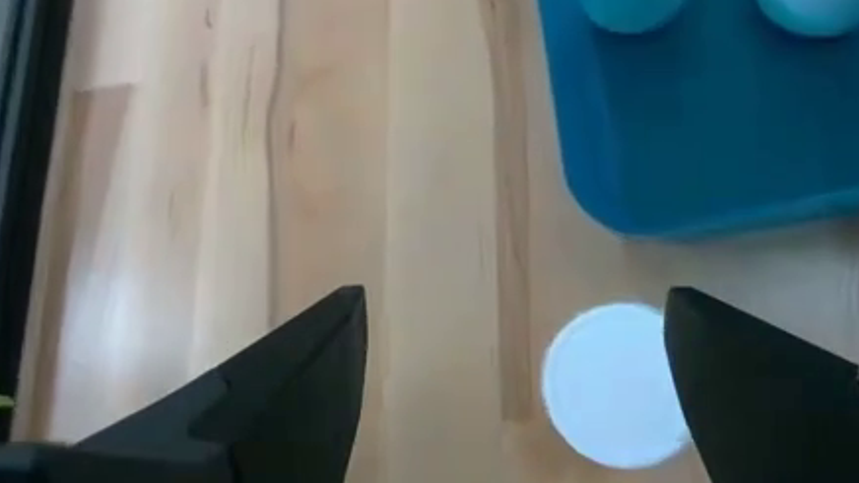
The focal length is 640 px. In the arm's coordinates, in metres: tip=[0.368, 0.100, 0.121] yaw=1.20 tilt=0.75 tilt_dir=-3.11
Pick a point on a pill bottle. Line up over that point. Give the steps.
Pill bottle: pixel (617, 385)
Where the gripper would land: (570, 343)
Offset right in the image ≈ 0.010 m
Offset up in the image ≈ -0.010 m
Image right, in the arm's axes = (cos(yaw), sin(yaw)) = (cos(1.20), sin(1.20)) = (0.362, 0.932)
Image up, in the arm's axes = (-sin(yaw), cos(yaw)) = (-0.932, 0.362)
Move = offset right * image right + offset up * image up = 0.010 * (0.362, 0.932) + (-0.010) * (-0.932, 0.362) = (0.013, 0.006) m
Target = tip + move = (0.368, 0.100) + (0.013, 0.006) = (0.381, 0.106) m
Length of the move = sqrt(0.013^2 + 0.006^2) = 0.014 m
Already lined up (within 0.02 m)? 0.014 < 0.02, so yes
